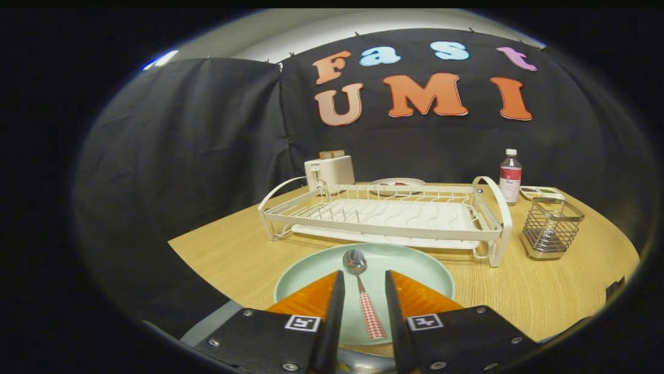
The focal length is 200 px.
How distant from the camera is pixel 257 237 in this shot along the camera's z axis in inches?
17.49

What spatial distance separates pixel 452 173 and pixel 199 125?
1216 millimetres

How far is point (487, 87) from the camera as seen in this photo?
21.55 inches

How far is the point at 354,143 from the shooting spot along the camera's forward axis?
986 mm

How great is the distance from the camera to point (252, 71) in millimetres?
966

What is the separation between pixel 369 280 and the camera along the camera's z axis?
0.23 metres

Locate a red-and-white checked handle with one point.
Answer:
(365, 302)

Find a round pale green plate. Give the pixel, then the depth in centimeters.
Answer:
[417,269], 22.4 centimeters

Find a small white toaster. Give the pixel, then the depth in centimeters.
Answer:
[329,171], 70.9 centimeters

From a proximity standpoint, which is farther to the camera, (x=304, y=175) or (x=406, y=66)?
(x=304, y=175)

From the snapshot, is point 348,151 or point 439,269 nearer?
point 439,269

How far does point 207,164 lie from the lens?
864 mm

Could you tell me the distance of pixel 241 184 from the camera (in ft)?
3.34

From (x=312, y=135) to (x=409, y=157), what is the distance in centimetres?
55.9

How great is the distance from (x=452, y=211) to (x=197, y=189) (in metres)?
1.04

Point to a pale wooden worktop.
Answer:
(531, 289)

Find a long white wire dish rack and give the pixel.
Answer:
(383, 216)

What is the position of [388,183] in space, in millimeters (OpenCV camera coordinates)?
(231, -18, 798)

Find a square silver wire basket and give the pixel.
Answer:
[551, 227]

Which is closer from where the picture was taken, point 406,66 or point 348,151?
point 406,66

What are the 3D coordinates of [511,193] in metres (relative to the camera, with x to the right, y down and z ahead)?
(0.469, 0.005, 0.374)

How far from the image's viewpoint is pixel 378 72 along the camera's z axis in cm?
80.4

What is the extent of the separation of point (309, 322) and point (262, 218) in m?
0.36
